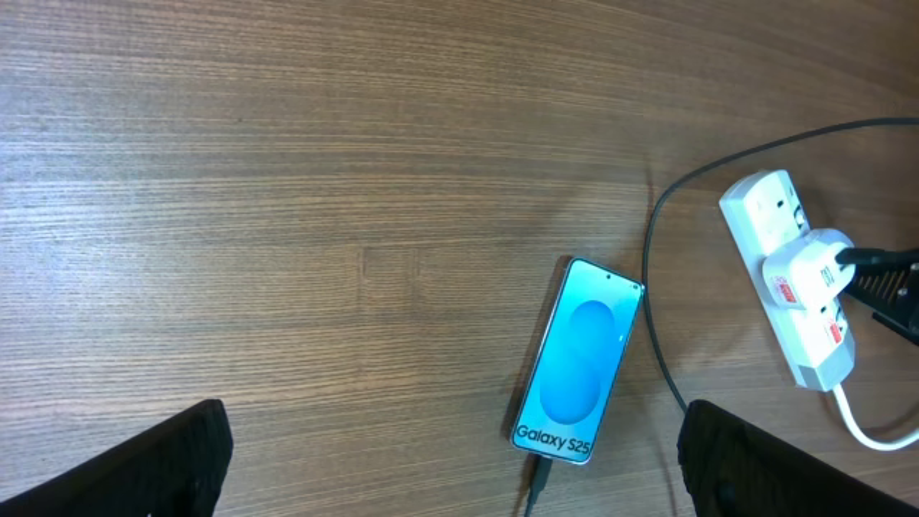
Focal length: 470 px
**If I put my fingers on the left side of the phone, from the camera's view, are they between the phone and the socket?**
No

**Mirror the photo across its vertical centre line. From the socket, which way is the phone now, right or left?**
Right

